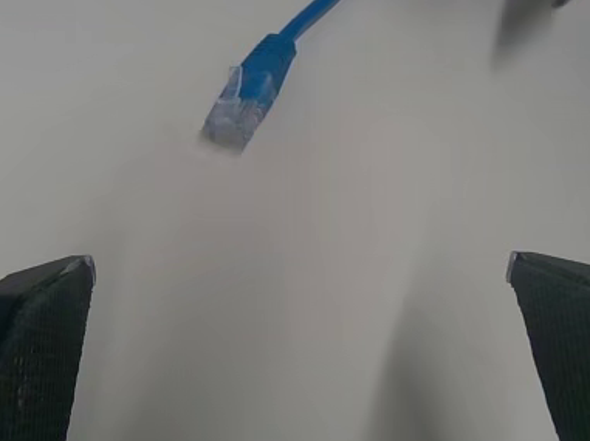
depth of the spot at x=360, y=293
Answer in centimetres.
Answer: 14.2
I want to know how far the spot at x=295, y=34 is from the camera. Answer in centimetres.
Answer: 18.0
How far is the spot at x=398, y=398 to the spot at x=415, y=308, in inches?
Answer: 0.9
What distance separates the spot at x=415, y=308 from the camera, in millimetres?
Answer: 143
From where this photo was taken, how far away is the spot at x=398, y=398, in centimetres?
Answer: 13.0
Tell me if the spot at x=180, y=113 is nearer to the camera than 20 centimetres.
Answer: yes
